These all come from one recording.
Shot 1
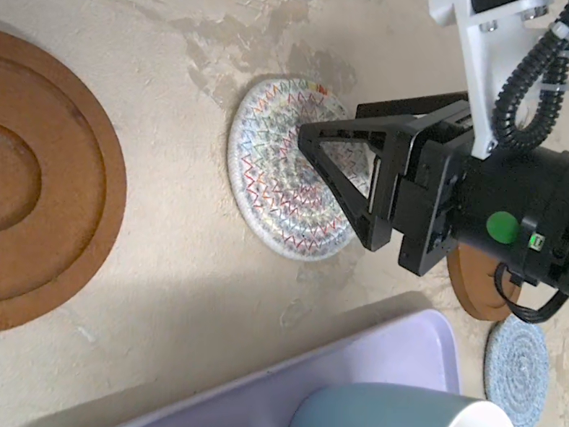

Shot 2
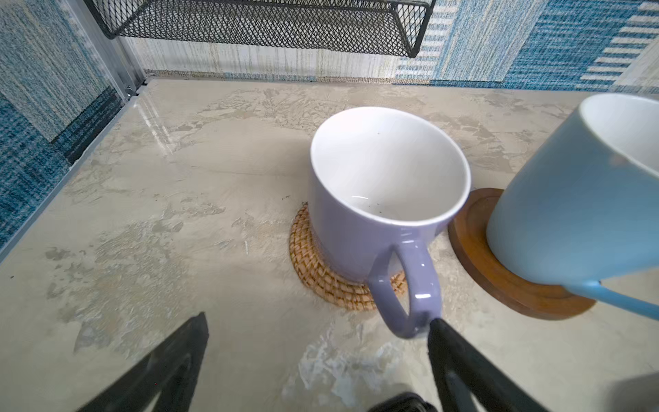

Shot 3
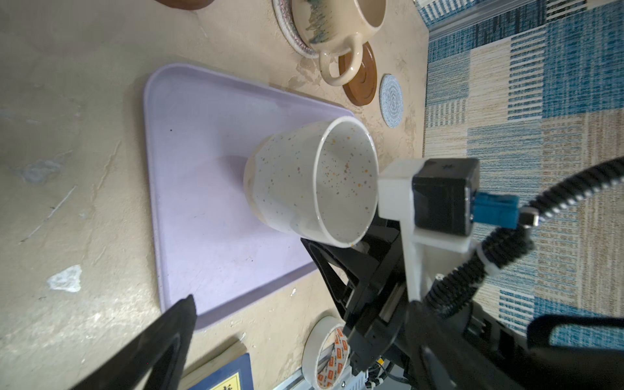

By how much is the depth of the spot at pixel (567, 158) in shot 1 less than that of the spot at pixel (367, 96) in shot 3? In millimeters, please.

191

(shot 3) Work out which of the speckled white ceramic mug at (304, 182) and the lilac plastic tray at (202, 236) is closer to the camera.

speckled white ceramic mug

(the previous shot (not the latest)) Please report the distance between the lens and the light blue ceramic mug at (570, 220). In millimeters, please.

128

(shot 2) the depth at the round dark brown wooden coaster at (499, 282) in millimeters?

173

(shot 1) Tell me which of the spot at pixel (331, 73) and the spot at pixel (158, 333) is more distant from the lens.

spot at pixel (331, 73)

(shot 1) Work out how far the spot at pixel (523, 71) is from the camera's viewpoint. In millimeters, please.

185

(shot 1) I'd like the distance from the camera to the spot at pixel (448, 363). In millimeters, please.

360

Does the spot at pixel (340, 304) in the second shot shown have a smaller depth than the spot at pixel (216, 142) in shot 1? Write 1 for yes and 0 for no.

1

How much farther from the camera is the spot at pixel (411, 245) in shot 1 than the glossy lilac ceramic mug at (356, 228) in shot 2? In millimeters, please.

122

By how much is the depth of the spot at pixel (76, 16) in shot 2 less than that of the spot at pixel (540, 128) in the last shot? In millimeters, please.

221

